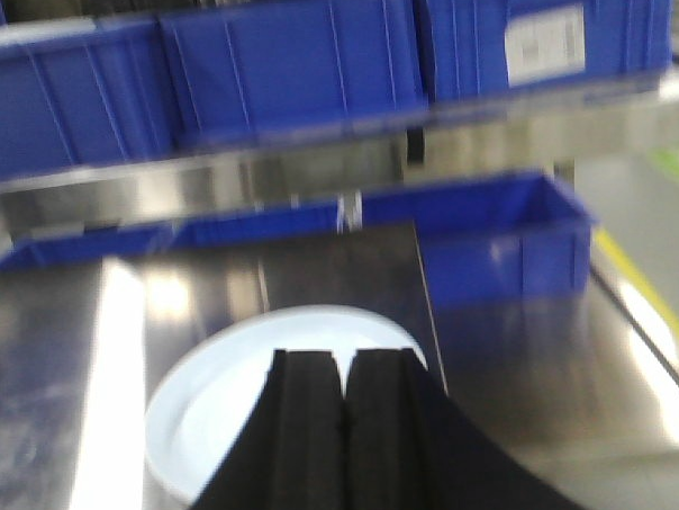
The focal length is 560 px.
I want the one farther from the camera, the spot at (561, 280) or the spot at (358, 66).
=> spot at (561, 280)
I'd like the distance from the camera to the spot at (380, 503). Use centimeters. Leave out the unit.
=> 8.0
Where along the depth axis is the spot at (554, 504), counting from the camera? Use centimeters. Leave out the unit.
=> 7.1
The spot at (250, 127) and the spot at (246, 437): which is further from the camera?
=> spot at (250, 127)
depth from camera for the spot at (464, 160)
Use centimeters. Leave out the unit.
=> 57.8
Give me the direct distance from the spot at (250, 127) to the spot at (246, 437). Use centimeters. Leave out the unit.
=> 70.1
